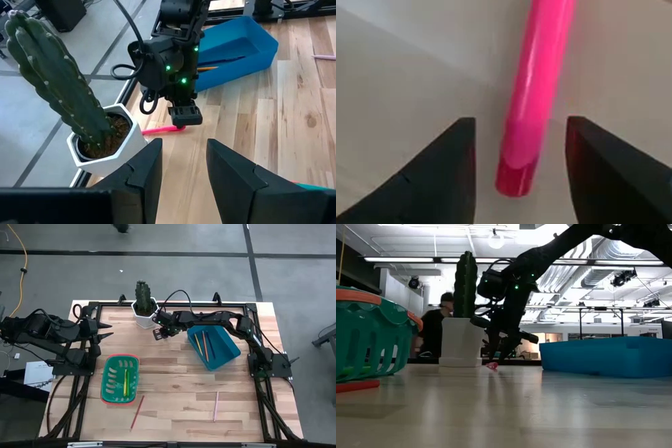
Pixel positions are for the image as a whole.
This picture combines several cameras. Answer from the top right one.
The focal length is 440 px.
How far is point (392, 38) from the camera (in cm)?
13.9
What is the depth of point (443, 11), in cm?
13.6
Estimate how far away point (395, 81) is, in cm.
13.9
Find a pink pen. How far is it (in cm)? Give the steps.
Position in the image: (551, 14)
Endpoints: (532, 1), (574, 10)
Span in the image = sqrt((574 - 532)^2 + (10 - 1)^2) = 43 px
Actual span: about 1.2 cm
Distance from the camera = focal length * actual span / span in the image = 440 * 1.2 / 43 = 12.3 cm
